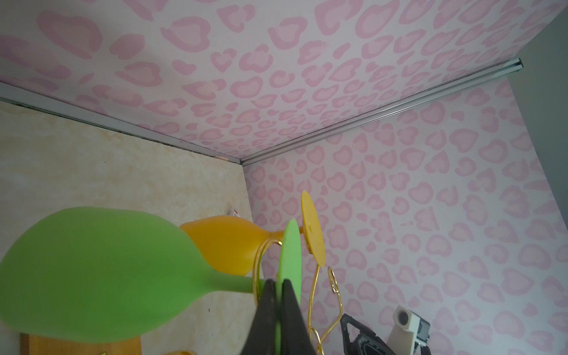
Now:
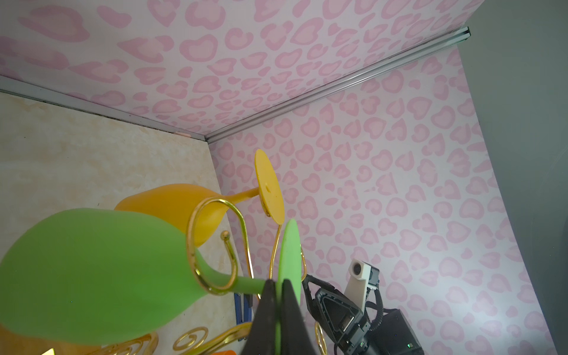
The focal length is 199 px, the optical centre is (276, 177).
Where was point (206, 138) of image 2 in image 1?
[241, 162]
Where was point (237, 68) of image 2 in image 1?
[277, 102]
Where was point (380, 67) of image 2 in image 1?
[419, 98]
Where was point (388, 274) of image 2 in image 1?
[429, 322]
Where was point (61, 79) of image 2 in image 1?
[135, 114]
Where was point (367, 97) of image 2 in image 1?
[404, 127]
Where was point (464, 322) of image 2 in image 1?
out of view
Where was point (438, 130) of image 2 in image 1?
[487, 164]
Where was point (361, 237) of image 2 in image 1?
[396, 275]
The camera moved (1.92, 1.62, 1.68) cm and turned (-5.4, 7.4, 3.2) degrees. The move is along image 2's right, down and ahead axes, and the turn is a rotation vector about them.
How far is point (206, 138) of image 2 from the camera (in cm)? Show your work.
In image 1: (241, 162)
Lens distortion: small
With the camera's turn undone = (241, 162) rotated by (5.4, -7.4, -3.2) degrees = (212, 145)
Disparity in y = 145 - 138 = 7 px, too small to triangulate
Depth ~ 82.9 cm
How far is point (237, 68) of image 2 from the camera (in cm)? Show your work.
In image 1: (277, 102)
Lens distortion: small, but non-square pixels can throw off triangulation
Depth ~ 48.0 cm
